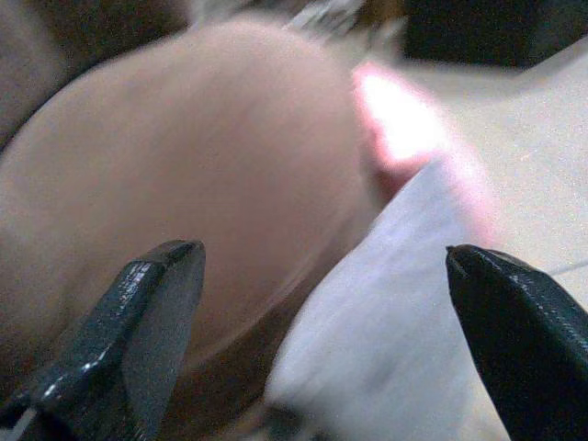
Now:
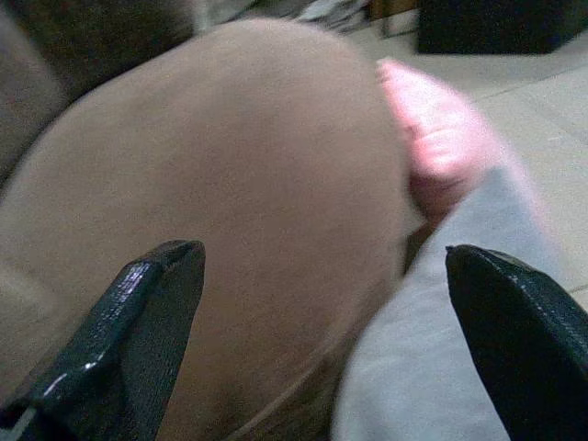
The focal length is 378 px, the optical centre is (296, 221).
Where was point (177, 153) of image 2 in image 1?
[163, 135]
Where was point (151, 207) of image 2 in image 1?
[135, 179]
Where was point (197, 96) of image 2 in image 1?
[185, 87]
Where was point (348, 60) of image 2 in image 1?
[324, 66]
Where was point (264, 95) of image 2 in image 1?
[244, 90]
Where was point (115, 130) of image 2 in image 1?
[108, 110]
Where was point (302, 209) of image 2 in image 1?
[265, 190]
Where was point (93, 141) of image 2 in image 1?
[86, 118]
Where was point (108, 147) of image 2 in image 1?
[101, 125]
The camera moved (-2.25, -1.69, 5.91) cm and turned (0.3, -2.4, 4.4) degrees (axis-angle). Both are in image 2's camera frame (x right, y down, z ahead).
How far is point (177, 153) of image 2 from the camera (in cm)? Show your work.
In image 1: (163, 135)
Lens distortion: small
Corrected for the turn = (163, 135) rotated by (-0.3, 2.4, -4.4) degrees = (175, 148)
Parallax in y = 148 - 153 = -5 px, too small to triangulate
Depth by eye ~ 37.7 cm
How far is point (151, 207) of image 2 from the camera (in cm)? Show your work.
In image 1: (135, 179)
Lens distortion: small
Corrected for the turn = (135, 179) rotated by (-0.3, 2.4, -4.4) degrees = (151, 193)
Parallax in y = 193 - 207 = -14 px
Pixels from centre = 193 - 221 = -28 px
Depth = (focal length * move down - pixels from centre * move ahead) / parallax = (378 * (-1.69) - (-28) * 5.91) / (-14) = (-638.82 - (-165.48)) / (-14) = -473.34 / (-14) = 33.8 cm
